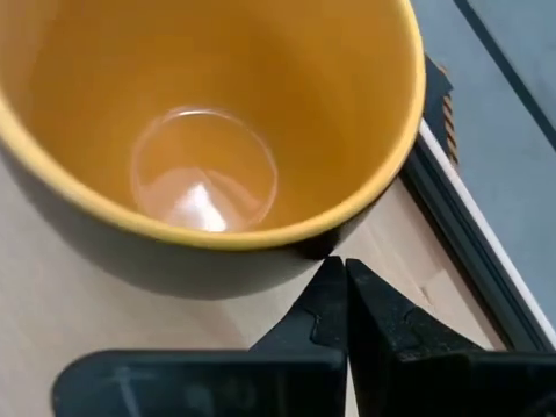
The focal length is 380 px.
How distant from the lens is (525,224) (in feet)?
4.345

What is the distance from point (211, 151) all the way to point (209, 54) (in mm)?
37

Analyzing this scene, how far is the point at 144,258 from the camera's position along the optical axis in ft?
0.252

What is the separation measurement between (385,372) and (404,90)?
2.72 inches

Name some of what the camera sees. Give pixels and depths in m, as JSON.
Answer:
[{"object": "yellow-orange mug", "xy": [189, 127], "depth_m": 0.157}]

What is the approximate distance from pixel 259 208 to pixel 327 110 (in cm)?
4.9

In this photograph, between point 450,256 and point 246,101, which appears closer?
point 246,101

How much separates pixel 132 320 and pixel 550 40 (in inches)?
80.56

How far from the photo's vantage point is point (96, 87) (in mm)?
129

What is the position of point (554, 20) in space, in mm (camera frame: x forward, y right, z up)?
(1589, 1253, 856)

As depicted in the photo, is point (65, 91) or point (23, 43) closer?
point (23, 43)

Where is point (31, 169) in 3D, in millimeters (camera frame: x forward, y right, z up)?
(66, -41, 7)

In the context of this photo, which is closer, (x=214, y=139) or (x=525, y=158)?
(x=214, y=139)

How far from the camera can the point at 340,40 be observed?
117 mm

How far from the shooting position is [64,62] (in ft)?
0.370

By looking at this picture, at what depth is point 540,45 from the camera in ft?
5.046

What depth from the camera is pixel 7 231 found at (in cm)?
18.4

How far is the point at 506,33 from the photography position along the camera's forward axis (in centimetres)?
150.0
